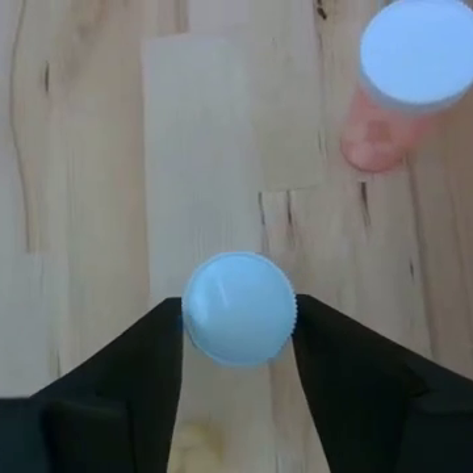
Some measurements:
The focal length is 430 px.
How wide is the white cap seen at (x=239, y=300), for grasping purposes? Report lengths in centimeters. 2.5
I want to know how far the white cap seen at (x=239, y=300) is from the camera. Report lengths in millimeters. 91
